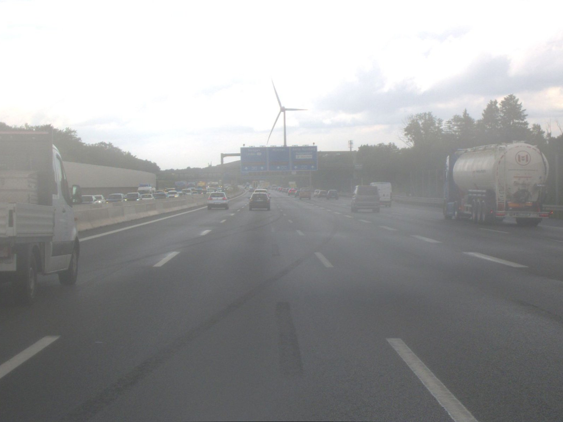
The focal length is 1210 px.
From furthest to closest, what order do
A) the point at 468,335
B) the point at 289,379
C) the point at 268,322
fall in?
the point at 268,322 > the point at 468,335 > the point at 289,379

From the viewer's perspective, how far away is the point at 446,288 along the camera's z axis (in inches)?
752

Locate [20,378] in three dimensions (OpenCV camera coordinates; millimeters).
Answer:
(-2125, 1360, 9820)

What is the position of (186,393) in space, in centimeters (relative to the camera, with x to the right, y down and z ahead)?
(-72, 139, 922)

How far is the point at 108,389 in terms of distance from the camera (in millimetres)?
9329

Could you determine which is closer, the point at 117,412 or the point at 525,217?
the point at 117,412

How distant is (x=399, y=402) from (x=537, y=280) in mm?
12531

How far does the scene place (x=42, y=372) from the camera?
1014cm

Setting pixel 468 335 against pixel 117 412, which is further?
pixel 468 335

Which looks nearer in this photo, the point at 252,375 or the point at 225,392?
the point at 225,392

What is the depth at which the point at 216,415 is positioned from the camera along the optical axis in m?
8.33

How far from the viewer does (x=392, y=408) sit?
8497 millimetres

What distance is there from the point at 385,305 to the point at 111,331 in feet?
14.8

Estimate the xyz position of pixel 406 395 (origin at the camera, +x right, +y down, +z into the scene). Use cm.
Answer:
(95, 140, 918)

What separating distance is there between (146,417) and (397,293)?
406 inches

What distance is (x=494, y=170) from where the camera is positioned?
2217 inches

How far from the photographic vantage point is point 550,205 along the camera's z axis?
53171 mm

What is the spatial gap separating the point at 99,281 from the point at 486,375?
11.2m

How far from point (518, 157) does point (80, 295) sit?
123ft

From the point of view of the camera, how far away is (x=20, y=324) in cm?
1379

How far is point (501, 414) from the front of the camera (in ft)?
27.1

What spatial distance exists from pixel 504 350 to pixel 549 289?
7.43 meters

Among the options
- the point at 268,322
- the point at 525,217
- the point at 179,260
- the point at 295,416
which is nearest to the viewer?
the point at 295,416
